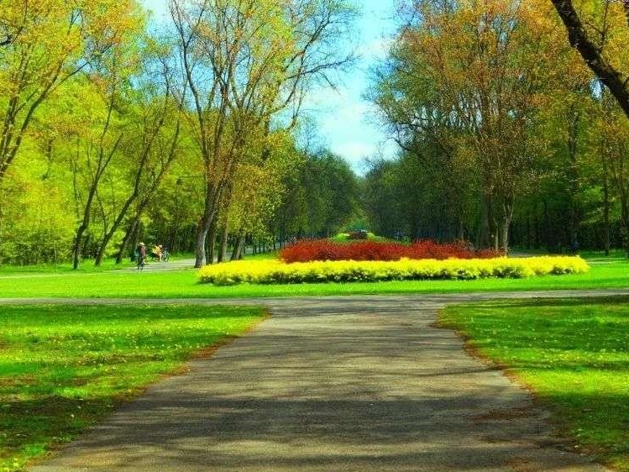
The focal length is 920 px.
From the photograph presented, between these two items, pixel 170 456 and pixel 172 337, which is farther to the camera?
pixel 172 337

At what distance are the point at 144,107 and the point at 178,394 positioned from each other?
181ft

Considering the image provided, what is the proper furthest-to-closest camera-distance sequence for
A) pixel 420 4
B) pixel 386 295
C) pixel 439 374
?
1. pixel 420 4
2. pixel 386 295
3. pixel 439 374

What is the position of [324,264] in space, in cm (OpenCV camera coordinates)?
(36, 101, 3206)

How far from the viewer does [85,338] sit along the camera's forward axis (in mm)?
15437

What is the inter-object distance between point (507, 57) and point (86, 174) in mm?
32994

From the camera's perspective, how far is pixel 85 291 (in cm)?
3030

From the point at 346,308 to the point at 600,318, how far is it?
5.92 meters

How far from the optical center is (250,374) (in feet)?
36.1

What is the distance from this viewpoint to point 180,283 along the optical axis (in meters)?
34.5

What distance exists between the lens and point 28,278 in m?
41.1

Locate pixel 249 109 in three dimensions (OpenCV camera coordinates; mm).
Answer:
(-3338, -6546, 47832)

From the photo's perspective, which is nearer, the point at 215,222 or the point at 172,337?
the point at 172,337

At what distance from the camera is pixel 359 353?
42.1ft

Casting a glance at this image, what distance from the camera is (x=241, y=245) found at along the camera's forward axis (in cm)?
6358

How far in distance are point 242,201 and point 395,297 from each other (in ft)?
99.5

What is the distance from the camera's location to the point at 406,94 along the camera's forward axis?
5481 centimetres

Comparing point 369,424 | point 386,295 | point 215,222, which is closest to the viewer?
point 369,424

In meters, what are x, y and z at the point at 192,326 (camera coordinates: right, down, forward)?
(-2.27, 1.69, 17.30)

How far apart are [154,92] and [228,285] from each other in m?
33.8

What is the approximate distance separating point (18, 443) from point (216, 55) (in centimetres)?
3983

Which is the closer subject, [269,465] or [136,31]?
[269,465]

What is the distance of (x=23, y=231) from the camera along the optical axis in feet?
185
